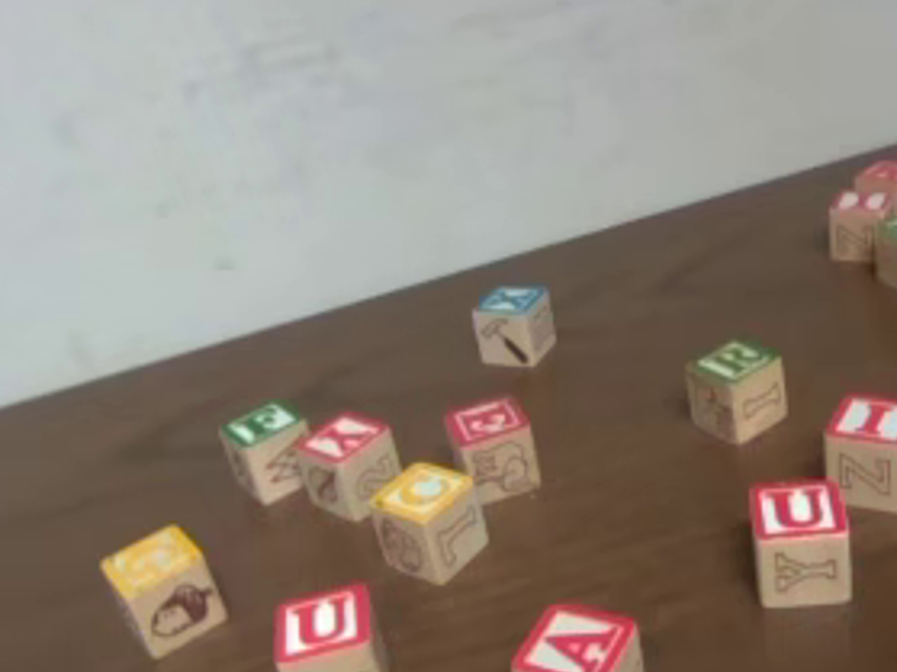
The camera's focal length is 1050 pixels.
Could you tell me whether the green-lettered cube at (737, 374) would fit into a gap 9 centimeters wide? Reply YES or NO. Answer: YES
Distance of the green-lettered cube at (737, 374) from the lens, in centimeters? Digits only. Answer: 42.9
